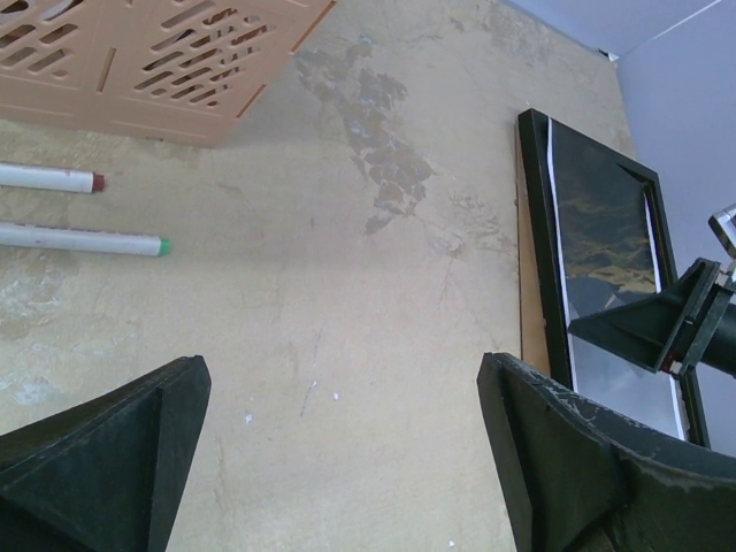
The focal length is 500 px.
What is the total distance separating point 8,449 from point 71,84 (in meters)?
0.25

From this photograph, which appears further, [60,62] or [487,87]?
[487,87]

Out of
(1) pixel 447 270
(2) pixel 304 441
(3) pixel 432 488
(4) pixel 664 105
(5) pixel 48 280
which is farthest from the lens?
(4) pixel 664 105

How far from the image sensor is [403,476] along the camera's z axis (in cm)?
39.4

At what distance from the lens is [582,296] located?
58.4 cm

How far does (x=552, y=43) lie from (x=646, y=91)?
24.1 cm

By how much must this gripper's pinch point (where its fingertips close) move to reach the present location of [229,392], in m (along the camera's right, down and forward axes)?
(-0.085, 0.051, 0.178)

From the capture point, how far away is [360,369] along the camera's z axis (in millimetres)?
392

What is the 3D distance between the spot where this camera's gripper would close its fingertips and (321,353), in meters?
0.23

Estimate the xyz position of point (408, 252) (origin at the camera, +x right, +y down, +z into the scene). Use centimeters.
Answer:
(3.7, -2.1, 45.1)

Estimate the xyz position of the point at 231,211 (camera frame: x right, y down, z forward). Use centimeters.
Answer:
(-9.8, -4.6, 35.5)

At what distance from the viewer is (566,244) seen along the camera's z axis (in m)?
0.58

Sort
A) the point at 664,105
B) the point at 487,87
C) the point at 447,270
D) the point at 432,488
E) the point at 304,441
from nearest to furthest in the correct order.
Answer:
the point at 304,441 < the point at 432,488 < the point at 447,270 < the point at 487,87 < the point at 664,105

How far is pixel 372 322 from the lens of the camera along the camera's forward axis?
408 mm

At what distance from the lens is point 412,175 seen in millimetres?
476

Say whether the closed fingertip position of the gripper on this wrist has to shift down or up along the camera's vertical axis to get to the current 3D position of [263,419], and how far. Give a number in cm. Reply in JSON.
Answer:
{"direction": "down", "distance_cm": 7.1}

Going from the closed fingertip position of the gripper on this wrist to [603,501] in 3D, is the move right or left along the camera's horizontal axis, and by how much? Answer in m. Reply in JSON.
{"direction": "right", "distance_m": 0.044}

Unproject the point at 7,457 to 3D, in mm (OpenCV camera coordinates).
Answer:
(-53, 27, 72)

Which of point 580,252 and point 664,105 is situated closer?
point 580,252

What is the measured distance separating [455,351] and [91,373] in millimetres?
299

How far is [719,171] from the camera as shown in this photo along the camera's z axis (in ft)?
2.43

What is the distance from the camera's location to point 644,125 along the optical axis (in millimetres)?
834

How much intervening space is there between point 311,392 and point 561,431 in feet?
0.94

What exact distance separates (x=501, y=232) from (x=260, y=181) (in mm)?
282

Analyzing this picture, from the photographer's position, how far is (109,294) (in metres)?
0.30

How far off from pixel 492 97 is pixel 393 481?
444mm

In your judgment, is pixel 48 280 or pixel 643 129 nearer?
pixel 48 280
